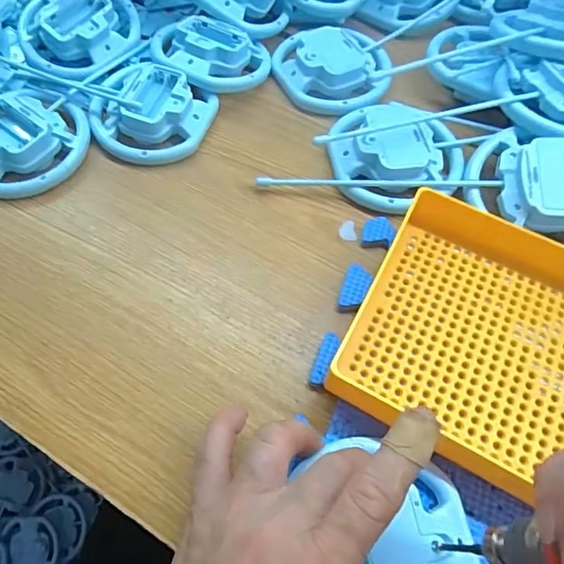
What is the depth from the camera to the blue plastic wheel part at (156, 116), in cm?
39.8
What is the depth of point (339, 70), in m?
0.418
